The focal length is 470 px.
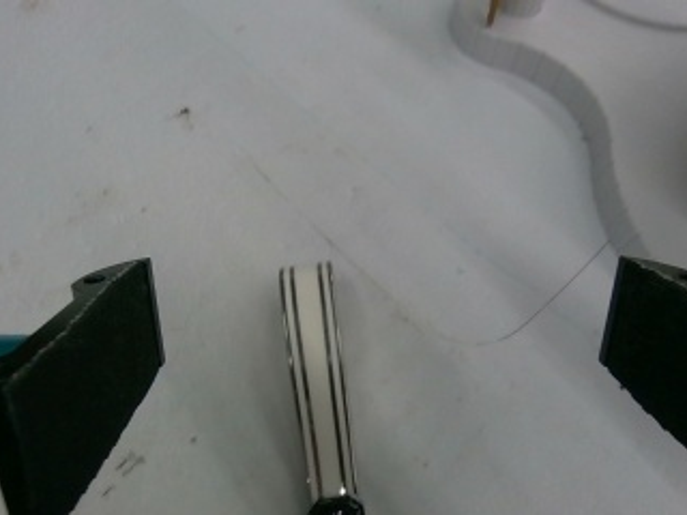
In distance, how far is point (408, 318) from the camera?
0.164 metres

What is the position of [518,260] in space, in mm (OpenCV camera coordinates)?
(64, 1, 172)

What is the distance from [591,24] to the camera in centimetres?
20.5

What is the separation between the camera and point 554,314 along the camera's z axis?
0.163m

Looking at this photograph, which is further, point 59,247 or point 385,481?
point 59,247

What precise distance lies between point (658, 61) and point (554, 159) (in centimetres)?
6.1

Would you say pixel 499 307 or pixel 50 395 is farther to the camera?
pixel 499 307

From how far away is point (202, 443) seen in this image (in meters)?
0.149

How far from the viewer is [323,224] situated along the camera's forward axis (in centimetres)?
18.1

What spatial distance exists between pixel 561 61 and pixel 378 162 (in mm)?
87

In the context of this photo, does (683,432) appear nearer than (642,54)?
Yes

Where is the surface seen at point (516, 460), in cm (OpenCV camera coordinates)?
(5.3, 6.2, 14.4)

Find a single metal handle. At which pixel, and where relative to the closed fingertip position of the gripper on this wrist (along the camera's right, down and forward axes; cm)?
(316, 363), offset (-1.4, 2.5, 2.7)

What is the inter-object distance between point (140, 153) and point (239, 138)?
0.043 m

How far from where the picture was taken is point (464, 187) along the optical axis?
0.187 metres

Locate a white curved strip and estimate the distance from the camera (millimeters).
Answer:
(563, 97), 201 millimeters

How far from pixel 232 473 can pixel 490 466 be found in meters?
0.080

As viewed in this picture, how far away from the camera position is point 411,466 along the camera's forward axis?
0.472 ft

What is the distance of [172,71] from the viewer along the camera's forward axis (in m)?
0.220
